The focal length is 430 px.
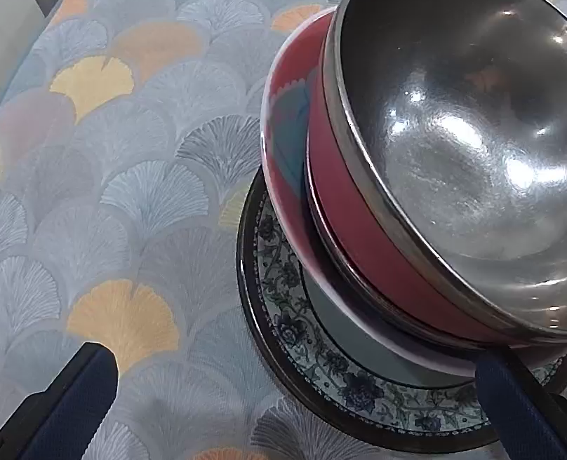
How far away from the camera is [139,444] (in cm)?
17.0

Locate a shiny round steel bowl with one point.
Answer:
(495, 170)

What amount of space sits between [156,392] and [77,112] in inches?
6.30

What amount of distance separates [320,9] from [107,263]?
20.0 centimetres

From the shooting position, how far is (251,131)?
222 millimetres

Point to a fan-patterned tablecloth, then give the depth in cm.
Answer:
(130, 191), 21.0 cm

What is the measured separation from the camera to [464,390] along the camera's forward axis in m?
0.167

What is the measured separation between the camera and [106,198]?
0.208m

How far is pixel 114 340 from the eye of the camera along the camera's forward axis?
0.186 m

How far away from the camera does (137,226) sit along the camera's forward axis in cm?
20.4

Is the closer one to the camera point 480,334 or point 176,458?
point 480,334

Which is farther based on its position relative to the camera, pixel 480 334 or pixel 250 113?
pixel 250 113

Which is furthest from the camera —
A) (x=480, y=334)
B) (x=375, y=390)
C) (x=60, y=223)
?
(x=60, y=223)

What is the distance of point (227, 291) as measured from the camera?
7.64 inches

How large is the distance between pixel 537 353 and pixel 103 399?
0.121 m

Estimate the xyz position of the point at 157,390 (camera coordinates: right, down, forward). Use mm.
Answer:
(-57, 72, 179)

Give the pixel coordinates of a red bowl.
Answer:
(360, 246)

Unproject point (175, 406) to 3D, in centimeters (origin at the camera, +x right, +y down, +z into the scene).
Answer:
(-4.8, 7.8, 17.7)

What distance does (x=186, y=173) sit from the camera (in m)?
0.214

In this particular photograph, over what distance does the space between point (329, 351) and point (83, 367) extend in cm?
10.3
